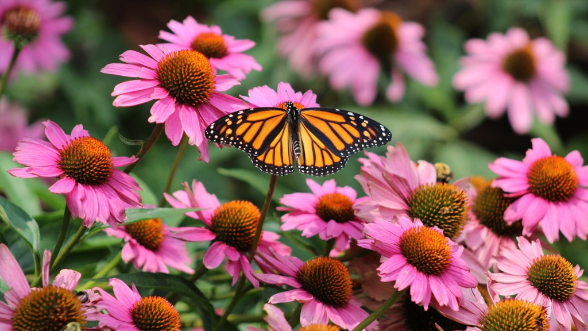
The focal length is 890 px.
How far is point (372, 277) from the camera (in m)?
0.45
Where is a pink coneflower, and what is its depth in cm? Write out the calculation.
Position in the image: (175, 92)
Edges: (106, 65), (244, 108)
Apparent size = √((244 − 106)² + (108 − 65)²) = 145 px
Real size ≈ 6.9 cm
Depth = focal length × real size / apparent size = 890 × 6.9 / 145 = 42.4 cm
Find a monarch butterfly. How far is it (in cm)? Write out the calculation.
Position in the image: (298, 137)
Edges: (204, 135), (390, 138)
Apparent size = √((390 − 204)² + (138 − 135)²) = 186 px
Real size ≈ 9.9 cm
Depth = focal length × real size / apparent size = 890 × 9.9 / 186 = 47.4 cm
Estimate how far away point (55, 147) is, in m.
0.42
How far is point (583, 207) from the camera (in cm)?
48.7
